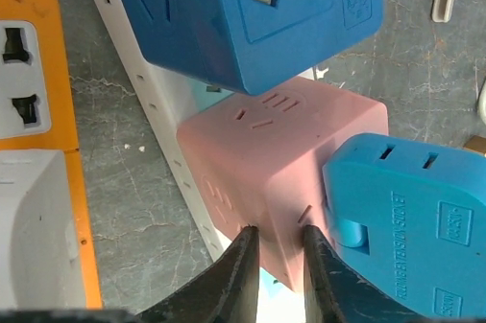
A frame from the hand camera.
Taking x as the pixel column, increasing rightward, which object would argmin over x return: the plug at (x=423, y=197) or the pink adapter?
the pink adapter
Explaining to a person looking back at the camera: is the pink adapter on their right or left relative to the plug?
right
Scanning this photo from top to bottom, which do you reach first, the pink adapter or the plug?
the pink adapter
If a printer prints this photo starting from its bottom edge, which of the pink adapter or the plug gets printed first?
the plug
